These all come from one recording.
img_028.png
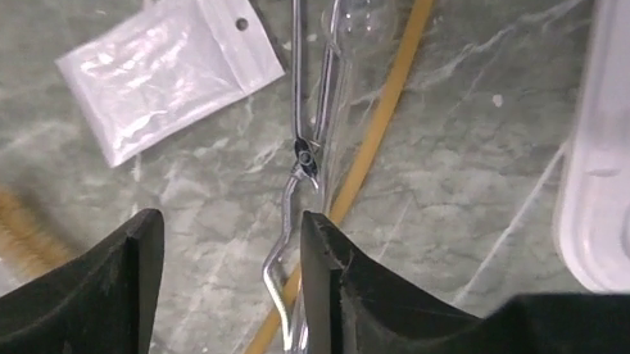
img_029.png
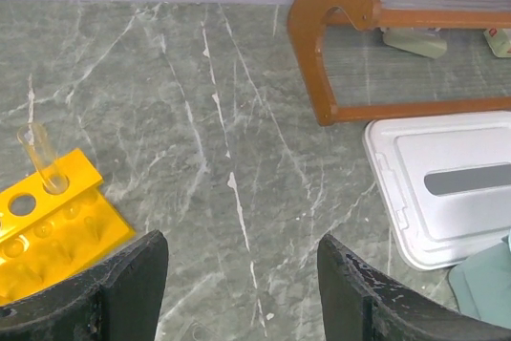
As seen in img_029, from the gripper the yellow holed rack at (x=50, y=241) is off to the left.
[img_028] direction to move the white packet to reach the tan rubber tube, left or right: right
